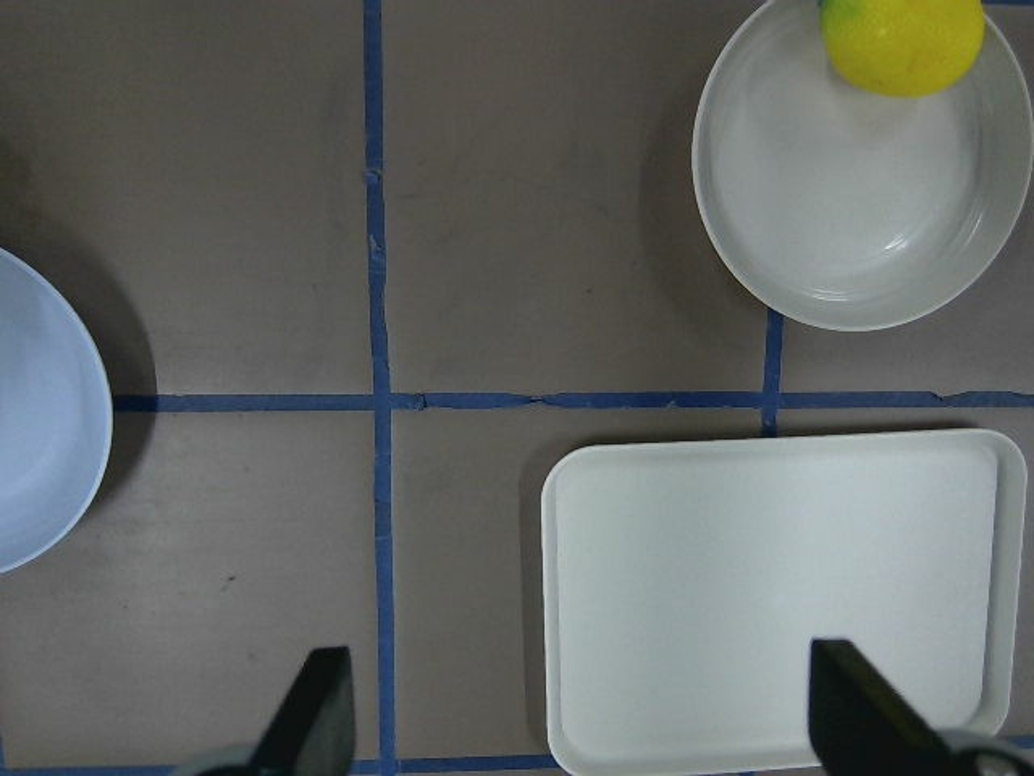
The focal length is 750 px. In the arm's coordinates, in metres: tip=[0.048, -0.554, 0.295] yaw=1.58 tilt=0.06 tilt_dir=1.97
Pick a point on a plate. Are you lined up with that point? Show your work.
Plate: pixel (857, 206)
Spot straight below the gripper: (512, 440)
Offset right in the image ≈ 0.206 m
Offset up in the image ≈ 0.137 m
Image right, in the arm's axes = (cos(yaw), sin(yaw)) = (cos(1.58), sin(1.58)) = (-0.009, 1.000)
Image up, in the arm's axes = (-sin(yaw), cos(yaw)) = (-1.000, -0.009)
Move = offset right * image right + offset up * image up = 0.206 * (-0.009, 1.000) + 0.137 * (-1.000, -0.009) = (-0.139, 0.205) m
Goal = tip + move = (0.048, -0.554) + (-0.139, 0.205) = (-0.091, -0.349) m
Distance to move = sqrt((-0.139)^2 + 0.205^2) = 0.248 m
Lined up (within 0.02 m)? 0.248 >= 0.02, so no
